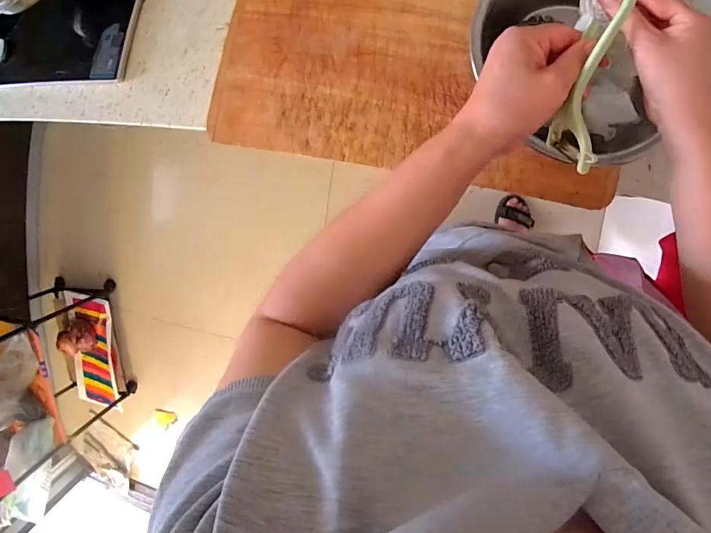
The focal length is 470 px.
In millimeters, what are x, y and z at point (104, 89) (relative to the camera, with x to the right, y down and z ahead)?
(-396, -250, 602)

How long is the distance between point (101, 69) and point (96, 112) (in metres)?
0.07

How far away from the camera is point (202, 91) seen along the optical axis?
55.4 cm

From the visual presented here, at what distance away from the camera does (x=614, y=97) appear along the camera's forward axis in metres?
0.39

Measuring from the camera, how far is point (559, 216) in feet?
4.23

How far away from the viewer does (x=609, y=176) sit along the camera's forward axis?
45.0 cm

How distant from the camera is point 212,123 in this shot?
1.768ft

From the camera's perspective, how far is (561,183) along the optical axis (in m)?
0.46

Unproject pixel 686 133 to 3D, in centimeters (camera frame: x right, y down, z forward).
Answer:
(20.8, -8.9, 24.0)

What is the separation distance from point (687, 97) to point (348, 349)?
26.1cm

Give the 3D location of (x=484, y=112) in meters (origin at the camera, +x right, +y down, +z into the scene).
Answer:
(0.078, -0.097, 0.277)

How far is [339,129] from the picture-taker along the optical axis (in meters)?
0.51

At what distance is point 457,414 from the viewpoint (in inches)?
7.93

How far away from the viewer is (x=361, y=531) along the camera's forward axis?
0.16m

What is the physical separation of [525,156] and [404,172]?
23.5cm
